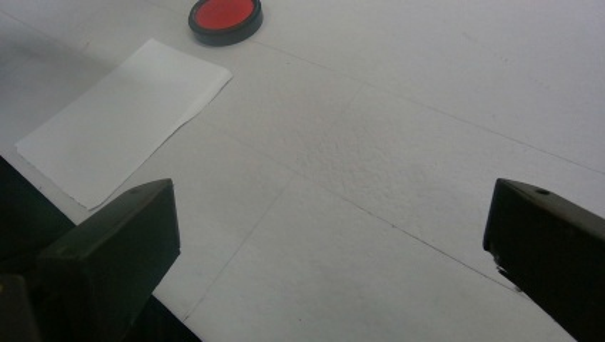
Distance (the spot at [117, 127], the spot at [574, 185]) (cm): 31.1
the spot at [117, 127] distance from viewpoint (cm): 24.2
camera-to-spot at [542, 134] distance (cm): 19.6
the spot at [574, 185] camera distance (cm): 17.7
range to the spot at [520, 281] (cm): 7.8
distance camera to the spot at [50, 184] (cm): 22.2
